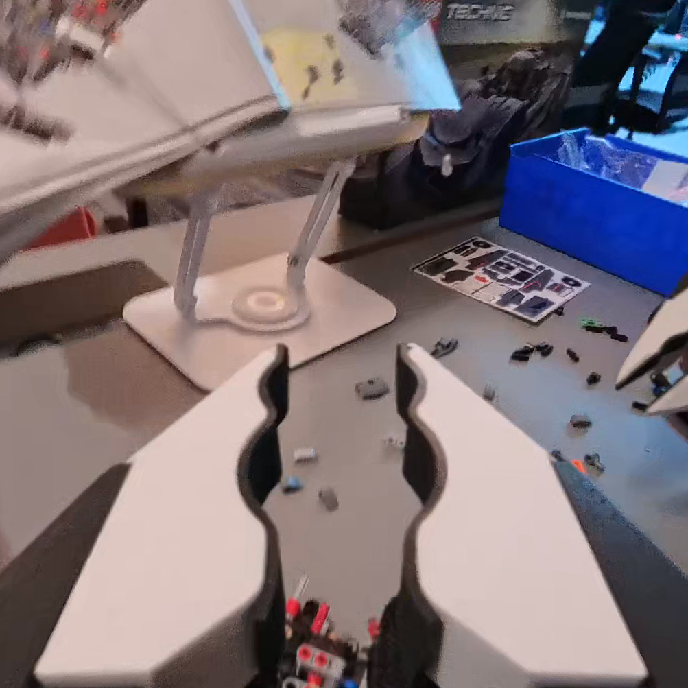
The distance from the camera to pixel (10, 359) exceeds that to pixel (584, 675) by 0.39 metres.
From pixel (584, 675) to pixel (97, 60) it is 0.38 metres.
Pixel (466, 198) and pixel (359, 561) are 0.63 metres apart.
